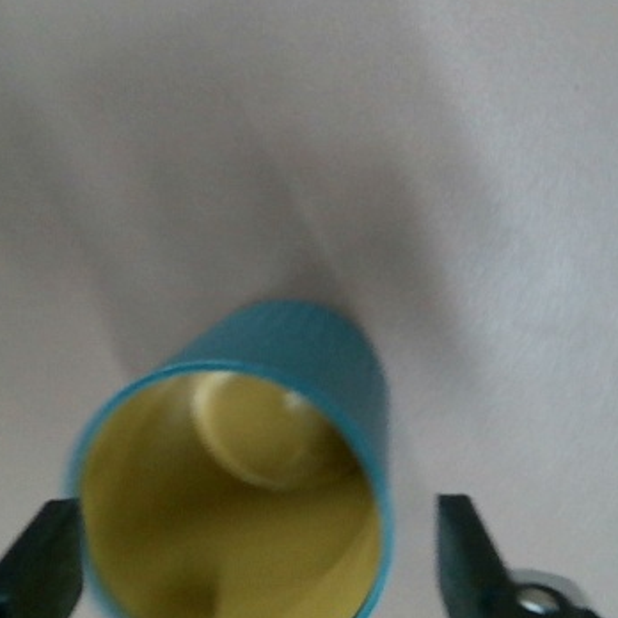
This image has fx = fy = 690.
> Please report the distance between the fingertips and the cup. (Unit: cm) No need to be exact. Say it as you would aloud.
Eight centimetres.
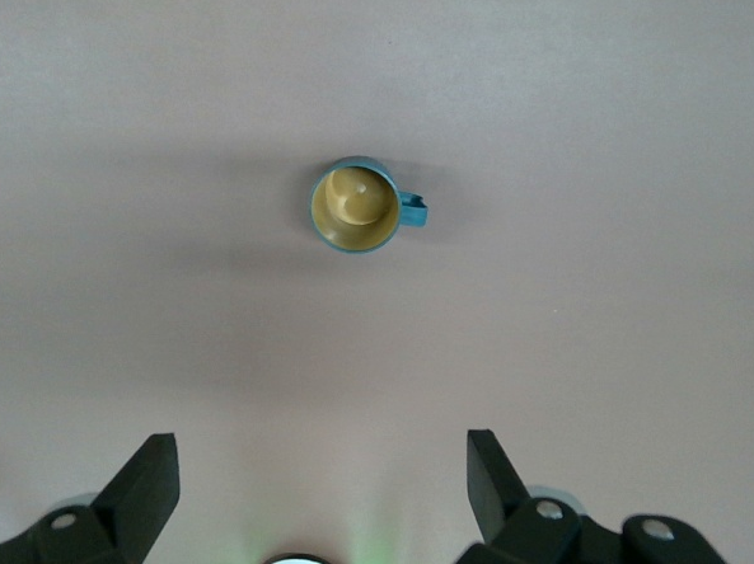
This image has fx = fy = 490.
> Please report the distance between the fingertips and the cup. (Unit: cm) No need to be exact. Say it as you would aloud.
Thirty-seven centimetres.
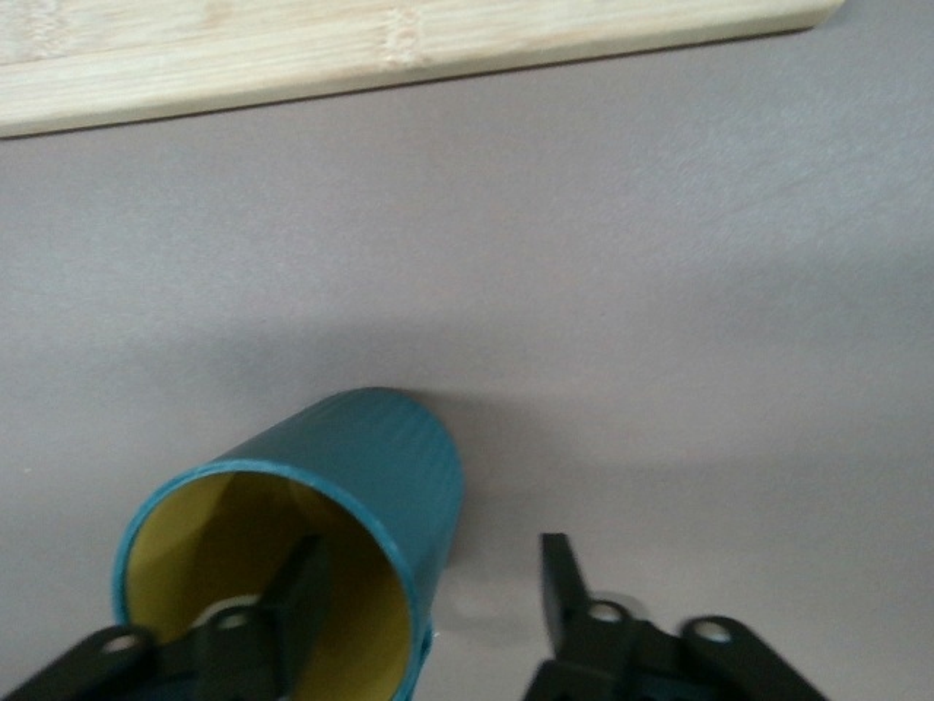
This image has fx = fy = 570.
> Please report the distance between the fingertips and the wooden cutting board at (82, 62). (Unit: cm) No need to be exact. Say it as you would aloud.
Twenty-one centimetres.
